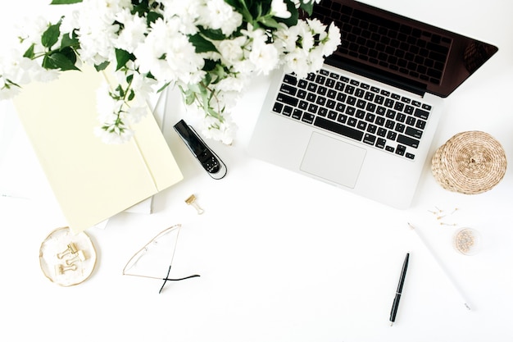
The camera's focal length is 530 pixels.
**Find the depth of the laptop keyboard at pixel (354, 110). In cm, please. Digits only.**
96.4

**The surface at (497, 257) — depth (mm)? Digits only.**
983

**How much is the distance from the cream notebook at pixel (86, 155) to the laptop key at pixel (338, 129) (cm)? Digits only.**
45.8

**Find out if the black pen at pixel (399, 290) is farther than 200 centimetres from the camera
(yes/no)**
No

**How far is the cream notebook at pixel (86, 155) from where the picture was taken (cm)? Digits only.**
93.7

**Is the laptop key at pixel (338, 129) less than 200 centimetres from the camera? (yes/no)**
Yes

